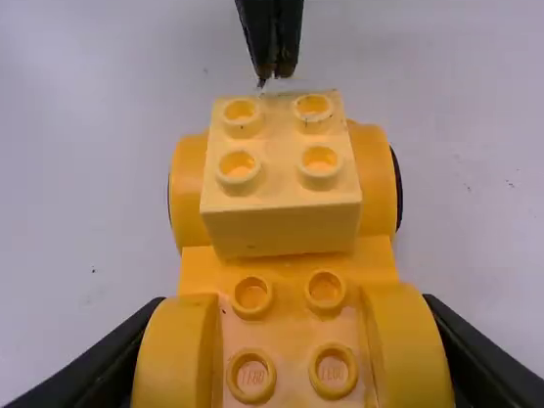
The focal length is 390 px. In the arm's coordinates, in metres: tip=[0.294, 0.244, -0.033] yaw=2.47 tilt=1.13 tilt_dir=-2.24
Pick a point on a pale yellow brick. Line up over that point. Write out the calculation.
Pale yellow brick: pixel (278, 156)
Where the gripper would land: (297, 318)
Offset right in the image ≈ -0.004 m
Offset up in the image ≈ 0.024 m
Image right, in the arm's axes = (cos(yaw), sin(yaw)) = (cos(2.47), sin(2.47)) = (-0.783, 0.622)
Image up, in the arm's axes = (-sin(yaw), cos(yaw)) = (-0.622, -0.783)
Move = offset right × image right + offset up × image up = -0.004 × (-0.783, 0.622) + 0.024 × (-0.622, -0.783) = (-0.012, -0.021) m
New position = tip + move = (0.294, 0.244) + (-0.012, -0.021) = (0.282, 0.223) m
Length of the move = √((-0.012)² + (-0.021)²) = 0.024 m
Lined up before the move (within 0.02 m)? 0.024 ≥ 0.02, so no
